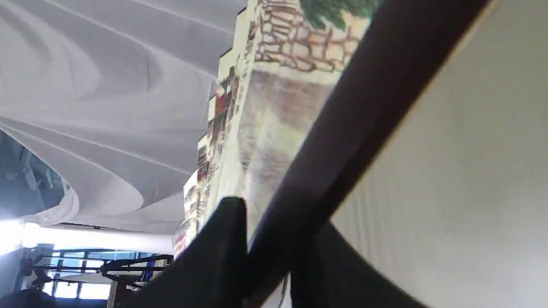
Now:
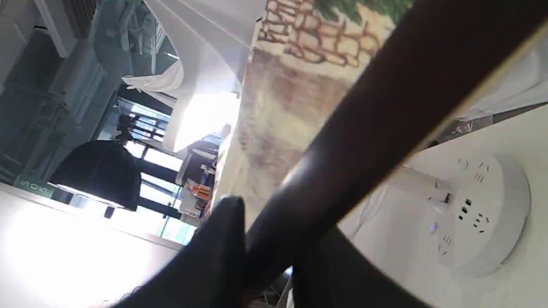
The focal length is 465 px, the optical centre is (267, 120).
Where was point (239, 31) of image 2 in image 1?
[121, 142]
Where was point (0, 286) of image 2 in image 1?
out of view
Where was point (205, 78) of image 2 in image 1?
[104, 195]
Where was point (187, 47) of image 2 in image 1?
[78, 173]
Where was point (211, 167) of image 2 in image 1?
[136, 285]
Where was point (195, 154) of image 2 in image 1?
[116, 276]
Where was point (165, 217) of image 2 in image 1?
out of view
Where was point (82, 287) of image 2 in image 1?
out of view
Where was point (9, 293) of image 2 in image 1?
out of view
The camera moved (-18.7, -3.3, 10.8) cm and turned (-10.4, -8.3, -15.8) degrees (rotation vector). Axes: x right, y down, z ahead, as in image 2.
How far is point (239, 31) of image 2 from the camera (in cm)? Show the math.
In image 1: (121, 142)
Lens distortion: small
Corrected for the turn = (121, 142) rotated by (10.4, 8.3, 15.8) degrees = (201, 28)
Disparity in x = 201 − 239 = -38 px
Pixels from centre = 201 − 267 = -66 px
Depth = (focal length × move right − pixels from centre × move ahead) / disparity = (465 × (-18.7) − (-66) × 10.8) / (-38) = (-8695.5 − (-712.8)) / (-38) = -7982.7 / (-38) = 210.1 cm
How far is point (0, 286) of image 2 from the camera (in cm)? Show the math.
In image 1: out of view, so can't triangulate
Depth by eye ≈ 346.2 cm
